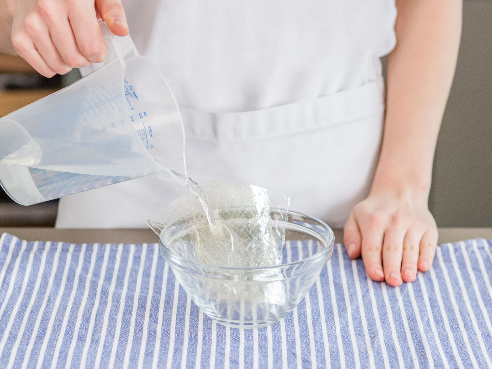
[request] the clear glass bowl at x=262, y=282, width
(Unit: cm)
[reply] About 14.2 cm, judging by the image.
[request] how far away is the clear glass bowl at x=262, y=282 from the camera in this shot
(Unit: cm)
[reply] About 66.7 cm from the camera.
